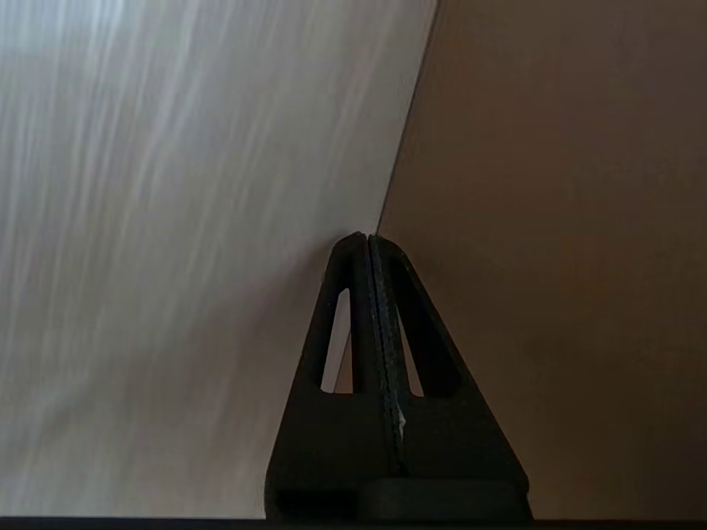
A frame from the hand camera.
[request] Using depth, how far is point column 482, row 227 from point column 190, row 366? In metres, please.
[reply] About 0.09 m apart.
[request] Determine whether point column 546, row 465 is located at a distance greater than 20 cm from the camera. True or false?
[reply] False.
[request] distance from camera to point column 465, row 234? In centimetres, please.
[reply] 13 cm.
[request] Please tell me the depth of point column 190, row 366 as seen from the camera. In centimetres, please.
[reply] Depth: 14 cm.
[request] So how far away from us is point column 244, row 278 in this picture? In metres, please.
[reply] Around 0.14 m.
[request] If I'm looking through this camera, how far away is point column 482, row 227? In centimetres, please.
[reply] About 13 cm from the camera.
